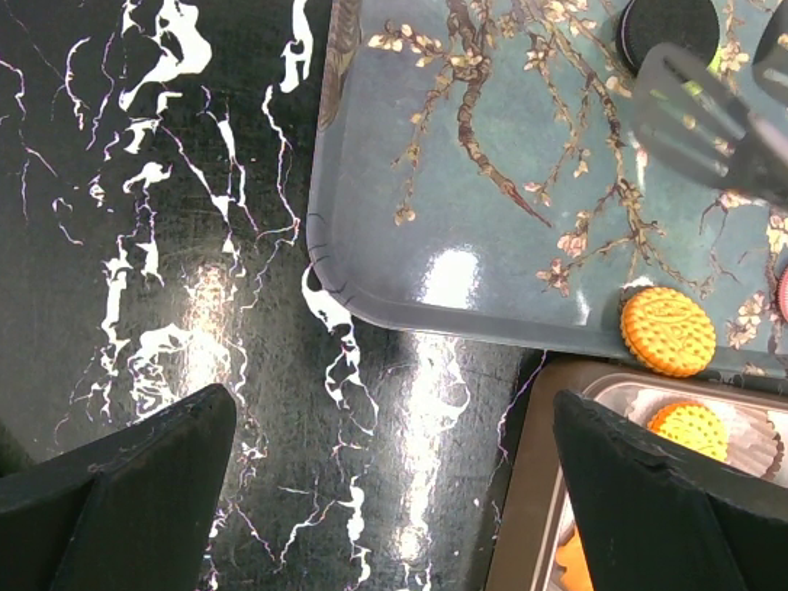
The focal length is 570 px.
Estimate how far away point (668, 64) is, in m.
0.26
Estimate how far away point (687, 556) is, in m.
0.08
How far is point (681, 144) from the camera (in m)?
0.28
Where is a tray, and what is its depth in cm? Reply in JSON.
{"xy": [452, 148], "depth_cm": 27.2}
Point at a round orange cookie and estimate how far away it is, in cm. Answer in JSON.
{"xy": [668, 330], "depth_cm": 27.2}
